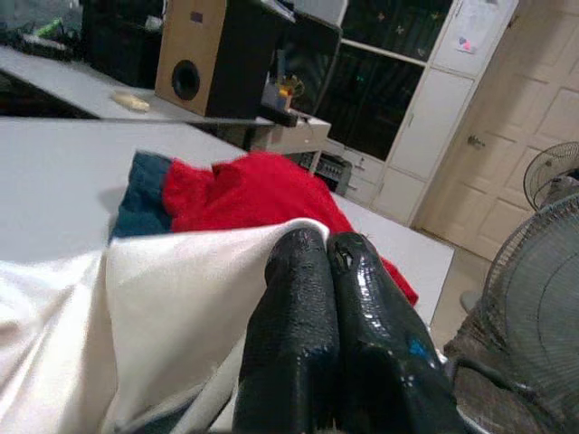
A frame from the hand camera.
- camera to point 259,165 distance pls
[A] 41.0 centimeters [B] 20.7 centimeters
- A
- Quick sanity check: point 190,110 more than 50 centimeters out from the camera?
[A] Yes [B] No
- A
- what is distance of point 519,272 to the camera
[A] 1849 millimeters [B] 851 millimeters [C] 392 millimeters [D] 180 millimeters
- B
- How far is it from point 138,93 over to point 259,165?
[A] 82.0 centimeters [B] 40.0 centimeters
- A
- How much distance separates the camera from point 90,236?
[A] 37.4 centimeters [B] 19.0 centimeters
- A
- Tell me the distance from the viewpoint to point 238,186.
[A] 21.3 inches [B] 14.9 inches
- B
